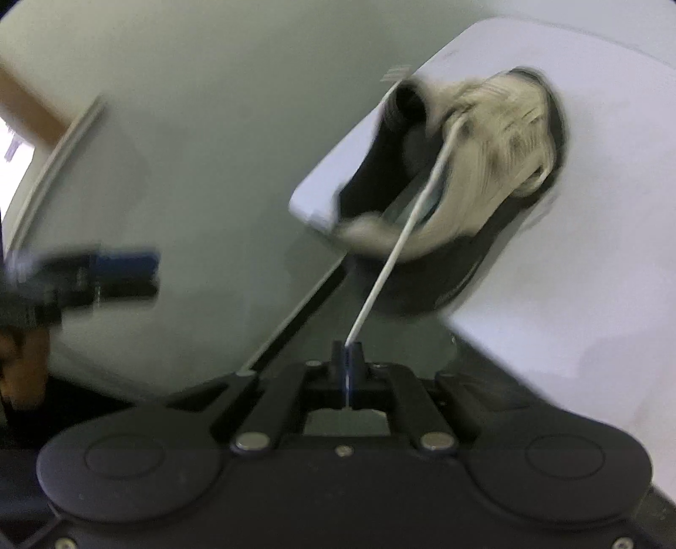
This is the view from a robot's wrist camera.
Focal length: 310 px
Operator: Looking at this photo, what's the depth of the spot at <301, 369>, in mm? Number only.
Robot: 95
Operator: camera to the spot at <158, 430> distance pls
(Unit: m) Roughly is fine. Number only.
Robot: 0.06
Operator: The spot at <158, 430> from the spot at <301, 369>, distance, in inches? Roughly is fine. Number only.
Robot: 2
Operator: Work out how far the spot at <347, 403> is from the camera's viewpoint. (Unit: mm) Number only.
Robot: 96
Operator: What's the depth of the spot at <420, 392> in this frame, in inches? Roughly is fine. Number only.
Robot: 3
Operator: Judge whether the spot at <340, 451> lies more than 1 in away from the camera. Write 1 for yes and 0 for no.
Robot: 1
